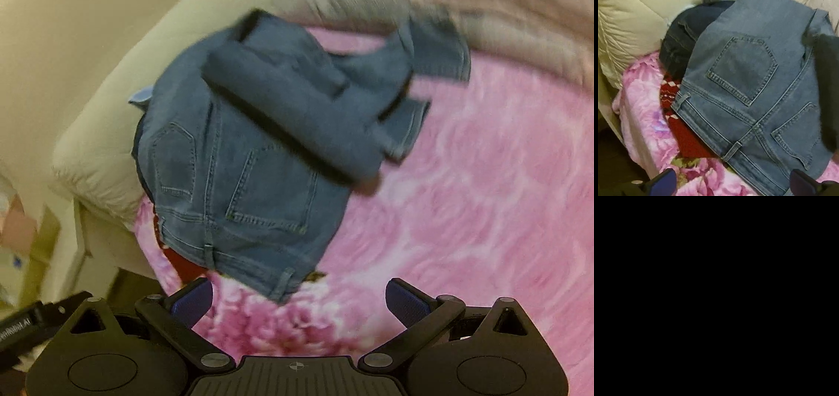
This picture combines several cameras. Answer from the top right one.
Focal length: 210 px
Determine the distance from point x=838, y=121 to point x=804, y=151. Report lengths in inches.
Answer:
4.0 in
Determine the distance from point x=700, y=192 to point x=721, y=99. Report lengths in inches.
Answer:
7.7 in
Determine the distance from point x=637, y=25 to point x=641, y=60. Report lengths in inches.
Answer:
4.8 in
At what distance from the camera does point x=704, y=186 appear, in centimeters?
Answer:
39.1 cm
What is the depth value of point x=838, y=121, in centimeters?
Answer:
38.8 cm
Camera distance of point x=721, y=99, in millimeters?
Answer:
441 mm
